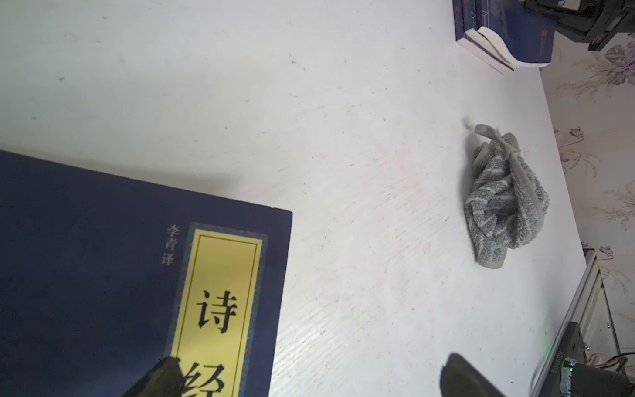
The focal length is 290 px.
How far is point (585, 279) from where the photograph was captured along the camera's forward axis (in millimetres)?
547

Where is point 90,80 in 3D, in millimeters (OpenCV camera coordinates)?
(-104, -50, 134)

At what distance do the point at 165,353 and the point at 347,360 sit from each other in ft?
0.41

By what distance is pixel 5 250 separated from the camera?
10.6 centimetres

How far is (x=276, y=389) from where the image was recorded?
16.9 cm

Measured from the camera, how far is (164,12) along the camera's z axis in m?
0.16

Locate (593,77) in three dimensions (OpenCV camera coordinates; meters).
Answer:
(0.501, -0.206, 0.538)

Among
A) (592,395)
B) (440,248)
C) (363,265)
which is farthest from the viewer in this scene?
(592,395)

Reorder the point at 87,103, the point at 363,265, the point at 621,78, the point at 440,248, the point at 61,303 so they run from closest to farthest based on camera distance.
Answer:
the point at 61,303 < the point at 87,103 < the point at 363,265 < the point at 440,248 < the point at 621,78

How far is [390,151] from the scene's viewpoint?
0.836 ft

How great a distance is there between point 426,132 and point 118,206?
0.26m

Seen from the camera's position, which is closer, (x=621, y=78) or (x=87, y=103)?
(x=87, y=103)

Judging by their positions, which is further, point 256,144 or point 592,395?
point 592,395

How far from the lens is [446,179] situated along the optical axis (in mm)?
302

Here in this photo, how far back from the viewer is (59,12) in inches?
5.09

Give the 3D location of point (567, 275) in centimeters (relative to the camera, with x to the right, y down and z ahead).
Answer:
(41.7, 12.0, 49.0)

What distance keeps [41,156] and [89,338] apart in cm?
7.4

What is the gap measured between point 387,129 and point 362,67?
52mm

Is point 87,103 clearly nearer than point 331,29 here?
Yes

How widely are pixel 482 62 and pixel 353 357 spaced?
0.38 m

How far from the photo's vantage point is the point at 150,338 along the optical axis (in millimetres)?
120

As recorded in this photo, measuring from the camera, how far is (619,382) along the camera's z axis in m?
0.36

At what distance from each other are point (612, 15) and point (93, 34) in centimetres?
50.6
